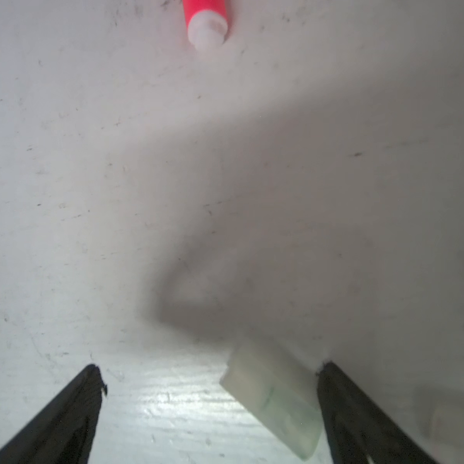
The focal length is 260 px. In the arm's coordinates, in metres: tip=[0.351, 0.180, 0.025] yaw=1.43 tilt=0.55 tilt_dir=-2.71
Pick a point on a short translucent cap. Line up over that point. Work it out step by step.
Short translucent cap: pixel (272, 395)
Where the gripper would land: (219, 356)
Gap right in the image ≈ 0.022 m
Gap up in the image ≈ -0.012 m
Image right, in the arm's axes = (cos(yaw), sin(yaw)) = (cos(1.43), sin(1.43)) = (0.140, 0.990)
Image up, in the arm's axes = (-sin(yaw), cos(yaw)) = (-0.990, 0.140)
Move = gap right * image right + gap up * image up = 0.022 * (0.140, 0.990) + (-0.012) * (-0.990, 0.140) = (0.015, 0.020) m
Goal = tip + move = (0.351, 0.180) + (0.015, 0.020) = (0.366, 0.200) m
Distance to move = sqrt(0.015^2 + 0.020^2) = 0.025 m
Lined up before the move (within 0.02 m)? 0.025 >= 0.02, so no
